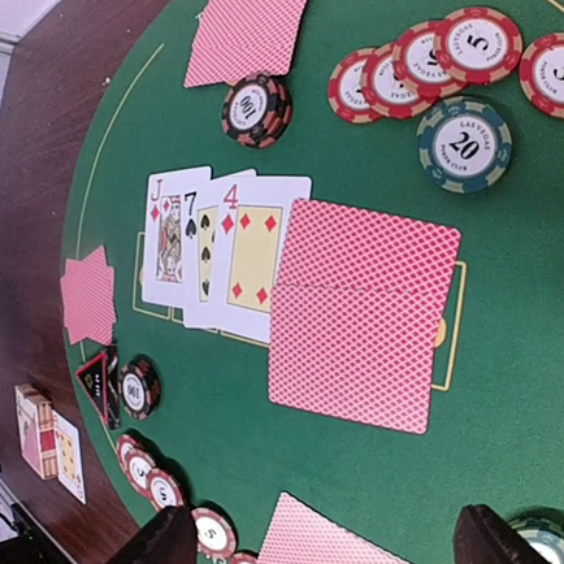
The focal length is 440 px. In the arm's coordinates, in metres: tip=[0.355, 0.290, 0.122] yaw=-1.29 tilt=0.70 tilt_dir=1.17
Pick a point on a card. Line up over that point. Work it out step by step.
Card: pixel (163, 287)
Spot straight below the gripper: (458, 422)
Gap right in the image ~ -0.188 m
Gap up in the image ~ 0.065 m
Image right, in the arm's axes = (cos(yaw), sin(yaw)) = (cos(-1.29), sin(-1.29)) = (0.277, -0.961)
Image up, in the arm's axes = (-sin(yaw), cos(yaw)) = (0.961, 0.277)
Move = gap right * image right + gap up * image up = -0.188 * (0.277, -0.961) + 0.065 * (0.961, 0.277) = (0.010, 0.199) m
Goal = tip + move = (0.355, 0.290) + (0.010, 0.199) = (0.365, 0.489) m
Length of the move = sqrt(0.010**2 + 0.199**2) = 0.199 m
Lined up before moving (within 0.02 m)? 0.199 >= 0.02, so no
